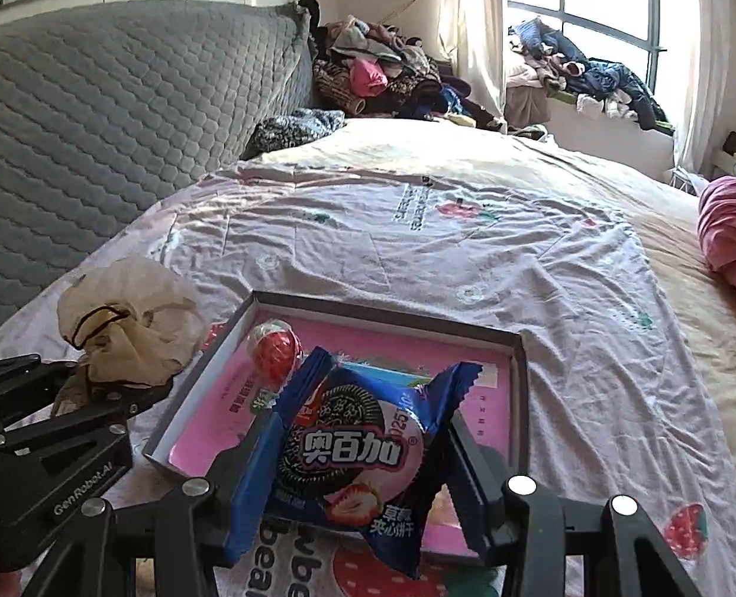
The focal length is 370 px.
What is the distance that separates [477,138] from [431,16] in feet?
4.59

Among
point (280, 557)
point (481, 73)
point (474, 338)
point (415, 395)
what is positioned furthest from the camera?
point (481, 73)

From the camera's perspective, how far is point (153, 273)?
0.16m

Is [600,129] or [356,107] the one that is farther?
[600,129]

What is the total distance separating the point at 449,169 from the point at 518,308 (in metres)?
0.56

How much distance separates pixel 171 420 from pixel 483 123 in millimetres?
2030

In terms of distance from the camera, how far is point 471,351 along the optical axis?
14.41 inches

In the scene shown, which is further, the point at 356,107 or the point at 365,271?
the point at 356,107

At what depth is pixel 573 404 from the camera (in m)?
0.31

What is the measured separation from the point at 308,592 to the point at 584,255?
0.58 metres

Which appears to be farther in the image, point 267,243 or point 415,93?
point 415,93

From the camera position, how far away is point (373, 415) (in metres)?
0.10

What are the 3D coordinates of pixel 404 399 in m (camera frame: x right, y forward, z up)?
(0.011, 0.106, -0.030)

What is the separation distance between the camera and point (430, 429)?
0.10m

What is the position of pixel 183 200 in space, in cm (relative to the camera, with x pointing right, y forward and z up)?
(-38.8, 68.2, 21.3)

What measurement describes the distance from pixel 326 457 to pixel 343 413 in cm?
1.5

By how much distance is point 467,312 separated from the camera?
0.41m

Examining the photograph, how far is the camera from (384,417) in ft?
0.34

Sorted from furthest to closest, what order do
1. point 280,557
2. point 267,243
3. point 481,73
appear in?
1. point 481,73
2. point 267,243
3. point 280,557

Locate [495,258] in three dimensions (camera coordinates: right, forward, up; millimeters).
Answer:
(181, 494, 59)

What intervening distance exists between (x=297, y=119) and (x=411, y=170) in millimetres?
578

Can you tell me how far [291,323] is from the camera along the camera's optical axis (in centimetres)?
40.4

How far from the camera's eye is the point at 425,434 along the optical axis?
0.316ft
